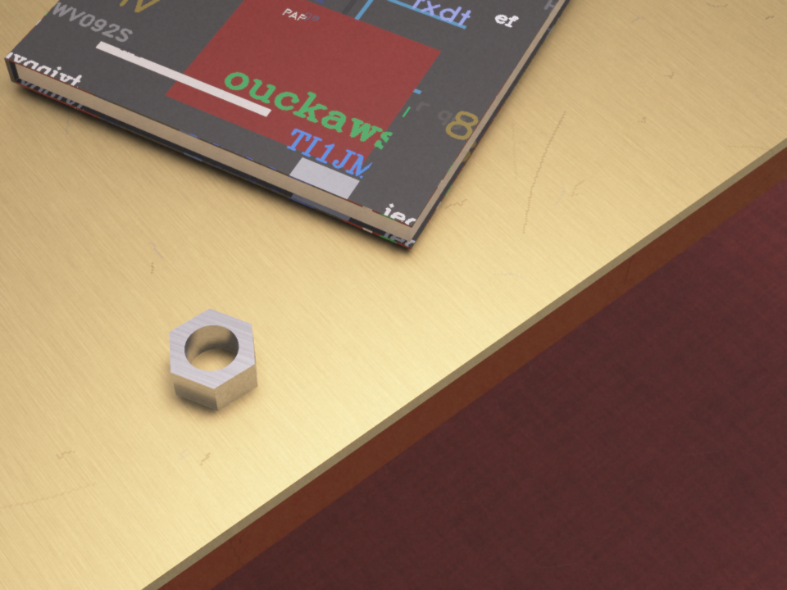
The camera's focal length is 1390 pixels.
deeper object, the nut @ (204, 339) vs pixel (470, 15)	pixel (470, 15)
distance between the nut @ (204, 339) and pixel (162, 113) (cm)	9.0
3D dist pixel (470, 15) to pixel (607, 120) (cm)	6.3
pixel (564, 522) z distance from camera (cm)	109.8
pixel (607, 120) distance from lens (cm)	50.1
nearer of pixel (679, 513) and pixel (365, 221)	pixel (365, 221)
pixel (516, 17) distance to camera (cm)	50.8
